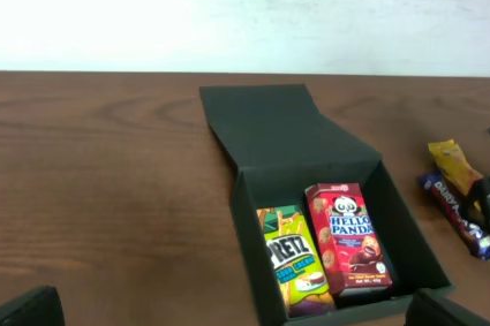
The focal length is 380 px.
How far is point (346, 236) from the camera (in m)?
0.452
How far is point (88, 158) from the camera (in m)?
0.522
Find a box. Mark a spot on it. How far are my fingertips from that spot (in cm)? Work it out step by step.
Where the fingertips would meet: pixel (227, 307), depth ≈ 9.5 cm
Box: pixel (291, 151), depth ≈ 49.6 cm
Forward = object depth - fingertip depth = 49.6 - 9.5 = 40.1 cm
Right of the fingertips ≈ 8.1 cm
Down from the fingertips ≈ -6.5 cm
Total distance = sqrt(forward^2 + right^2 + down^2) = sqrt(40.1^2 + 8.1^2 + (-6.5)^2) = 41.4 cm
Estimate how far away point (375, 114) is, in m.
0.677
